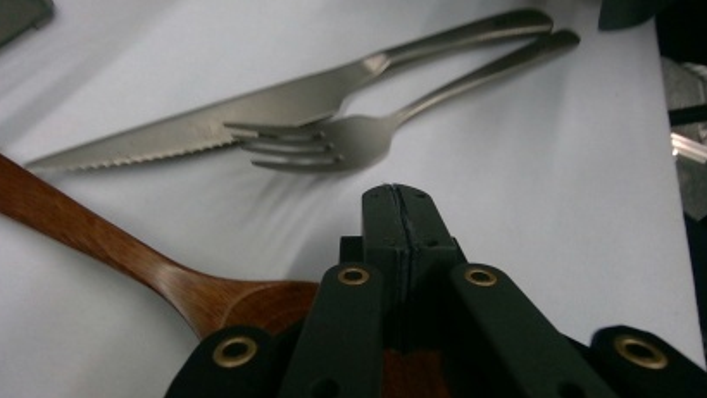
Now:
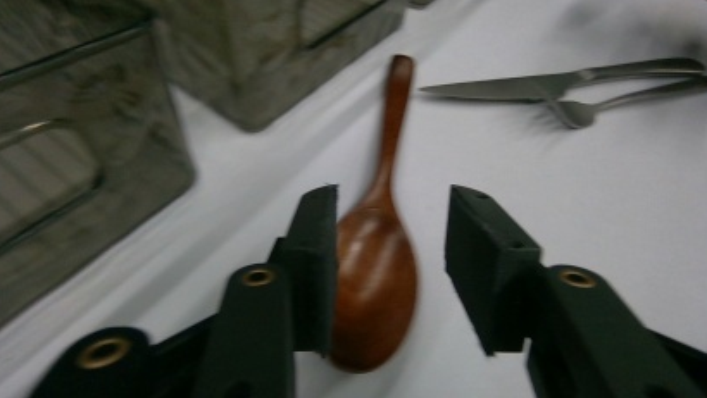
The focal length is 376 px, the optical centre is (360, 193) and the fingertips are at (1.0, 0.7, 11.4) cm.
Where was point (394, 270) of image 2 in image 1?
out of view
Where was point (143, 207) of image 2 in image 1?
out of view
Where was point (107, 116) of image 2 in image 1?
out of view
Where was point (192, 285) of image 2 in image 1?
out of view
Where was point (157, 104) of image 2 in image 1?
out of view
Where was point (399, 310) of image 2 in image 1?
out of view
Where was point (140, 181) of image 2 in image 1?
out of view
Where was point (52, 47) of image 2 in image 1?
out of view
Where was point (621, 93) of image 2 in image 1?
[434, 86]
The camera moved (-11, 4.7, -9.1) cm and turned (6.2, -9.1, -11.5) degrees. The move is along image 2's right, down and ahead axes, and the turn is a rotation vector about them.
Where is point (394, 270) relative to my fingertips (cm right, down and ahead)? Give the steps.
In image 1: out of view, so can't triangulate
Depth by eye ≈ 13.9 cm
Right of the camera = (x - centre x) × depth / focal length = (394 - 360) × 13.9 / 376 = 1.3 cm
Down from the camera = (y - centre y) × depth / focal length = (270 - 193) × 13.9 / 376 = 2.8 cm
From the fingertips = (right, down, depth) - fingertips = (1.3, 2.8, 13.9) - (1.0, 0.7, 11.4) = (0.3, 2.1, 2.5) cm
Between the fingers? no
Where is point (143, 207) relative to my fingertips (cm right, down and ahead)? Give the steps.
In image 1: out of view, so can't triangulate
Depth by eye ≈ 14.8 cm
Right of the camera = (x - centre x) × depth / focal length = (143 - 360) × 14.8 / 376 = -8.5 cm
Down from the camera = (y - centre y) × depth / focal length = (207 - 193) × 14.8 / 376 = 0.6 cm
From the fingertips = (right, down, depth) - fingertips = (-8.5, 0.6, 14.8) - (1.0, 0.7, 11.4) = (-9.5, -0.1, 3.4) cm
Between the fingers? no
